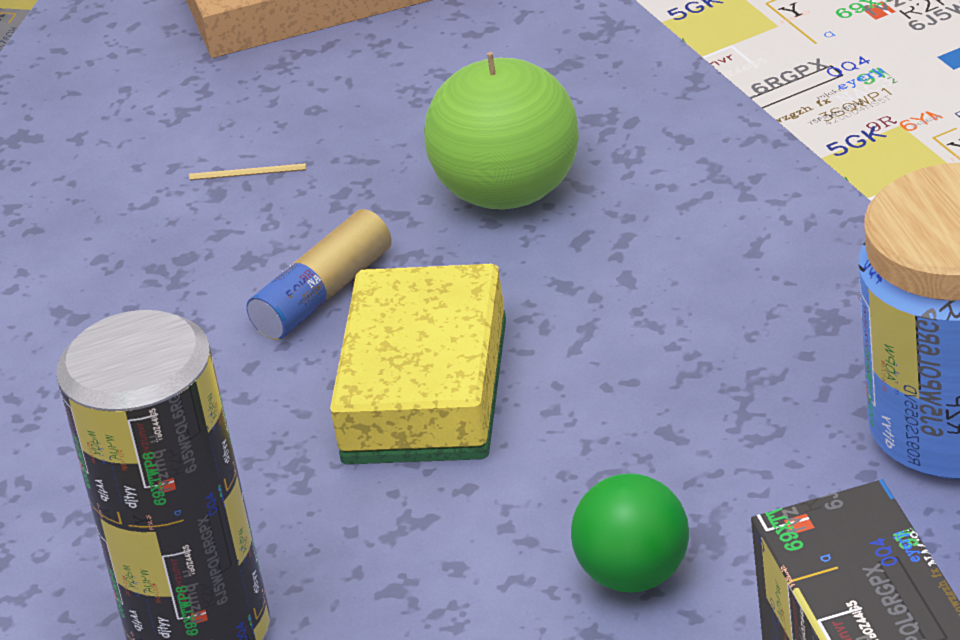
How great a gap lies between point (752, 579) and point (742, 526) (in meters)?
0.029

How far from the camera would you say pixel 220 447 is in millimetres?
1066

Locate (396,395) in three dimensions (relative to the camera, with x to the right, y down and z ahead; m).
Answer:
(-0.032, 0.029, 1.184)

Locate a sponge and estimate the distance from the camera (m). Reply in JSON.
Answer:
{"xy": [420, 365], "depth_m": 1.197}

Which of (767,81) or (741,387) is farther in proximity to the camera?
(767,81)

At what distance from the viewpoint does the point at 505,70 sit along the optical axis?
1298 mm

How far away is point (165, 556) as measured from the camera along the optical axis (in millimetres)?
1074

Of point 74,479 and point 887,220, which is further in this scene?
point 74,479

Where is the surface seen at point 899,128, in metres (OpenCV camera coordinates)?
(0.181, -0.083, 1.334)

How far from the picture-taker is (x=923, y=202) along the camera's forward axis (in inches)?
44.11

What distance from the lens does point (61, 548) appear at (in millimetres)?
1182

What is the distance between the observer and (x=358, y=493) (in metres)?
1.186

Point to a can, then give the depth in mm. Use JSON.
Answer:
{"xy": [163, 479], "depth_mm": 1054}

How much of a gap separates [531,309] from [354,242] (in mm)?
81

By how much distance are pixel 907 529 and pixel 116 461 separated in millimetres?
268

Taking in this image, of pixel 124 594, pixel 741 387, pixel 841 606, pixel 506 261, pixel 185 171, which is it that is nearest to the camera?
pixel 841 606

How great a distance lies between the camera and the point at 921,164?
1311mm

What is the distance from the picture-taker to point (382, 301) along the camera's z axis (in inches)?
48.52

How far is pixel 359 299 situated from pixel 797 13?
0.973 ft
